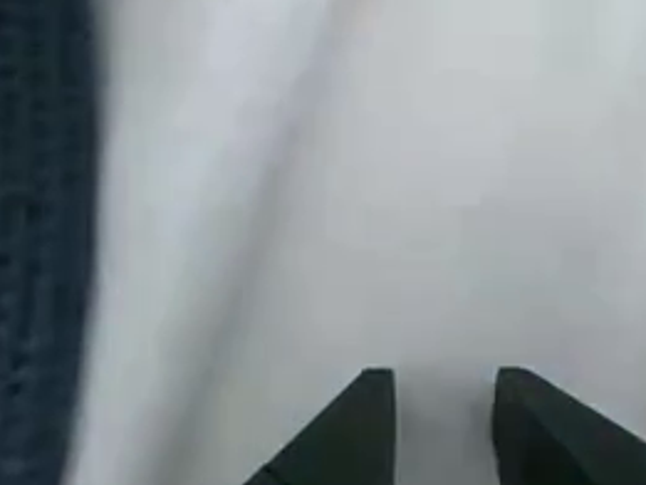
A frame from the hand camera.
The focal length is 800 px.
Prompt: Estimate depth: the point at <533, 268>.
a. 24.4 cm
b. 5.2 cm
c. 11.3 cm
Response: c

Prompt: Estimate the distance that separates the point at <90, 122> and the point at <115, 340>.
a. 3.2 cm
b. 4.9 cm
Response: a

Prompt: Estimate how far from the lens the point at <444, 303> is.
a. 4.9 cm
b. 7.5 cm
c. 11.3 cm
Response: c

Prompt: Need depth of the point at <90, 122> from the camera.
a. 6.6 cm
b. 11.8 cm
c. 38.0 cm
d. 21.2 cm
Response: b

Prompt: The point at <602, 456> and the point at <120, 256>: how much farther off is the second one?
a. 2.2 cm
b. 7.2 cm
c. 3.9 cm
d. 1.2 cm
Response: c

Prompt: please estimate depth for the point at <115, 340>
a. 11.3 cm
b. 21.4 cm
Response: a

